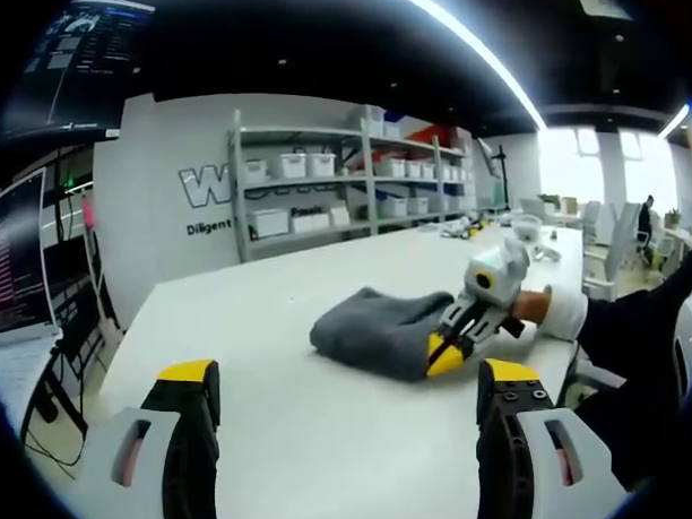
Is the surface at (x=193, y=274) located more distant from the camera compared to the surface at (x=401, y=217)?
no
Out of the surface at (x=417, y=215) and the surface at (x=485, y=283), which one is the farther away?
the surface at (x=417, y=215)
Tell me the distance from the viewpoint to the surface at (x=427, y=292).
0.57 meters
Camera distance of the surface at (x=457, y=78)?
2.53 meters
